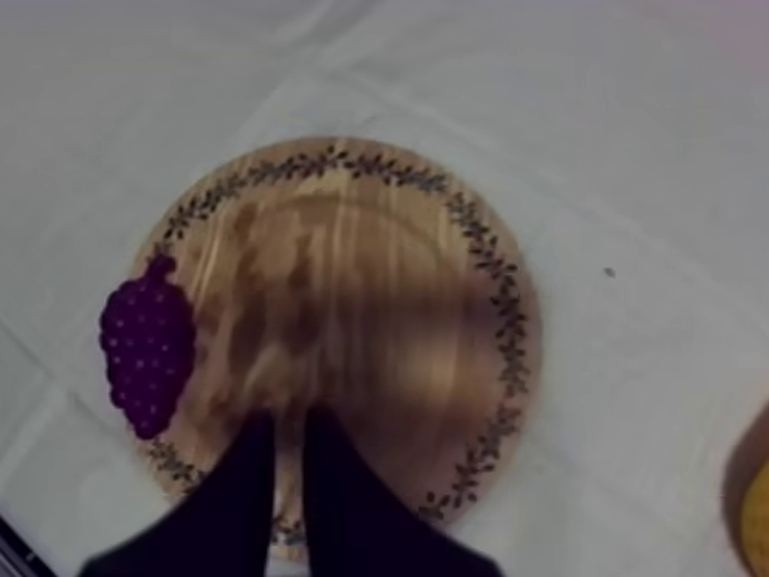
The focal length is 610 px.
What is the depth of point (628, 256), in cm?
39.4
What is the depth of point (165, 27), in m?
0.509
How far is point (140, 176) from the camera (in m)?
0.475
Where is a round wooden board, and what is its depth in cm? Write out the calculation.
Location: (351, 276)
Edge pixels: (197, 354), (538, 336)
Apparent size = sqrt((538 - 197)**2 + (354 - 336)**2) = 341 px
Real size ~ 23.9 cm
Distance = focal length * real size / apparent size = 610 * 23.9 / 341 = 42.8 cm
